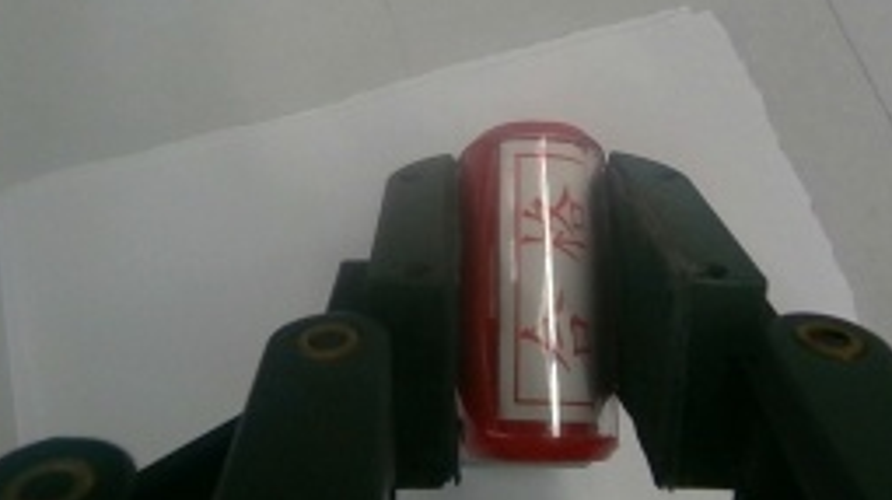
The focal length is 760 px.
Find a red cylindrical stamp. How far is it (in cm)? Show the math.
Pixel: (533, 396)
Edge pixels: (538, 124), (538, 459)
Apparent size = 459 - 124 = 335 px
Physical size ≈ 4.0 cm
Depth = focal length · physical size / apparent size = 760 · 4.0 / 335 = 9.1 cm
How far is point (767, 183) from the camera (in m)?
0.15
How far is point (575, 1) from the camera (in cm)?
16.2
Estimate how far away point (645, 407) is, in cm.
8.0
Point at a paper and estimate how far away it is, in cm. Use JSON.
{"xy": [173, 246], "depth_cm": 14.1}
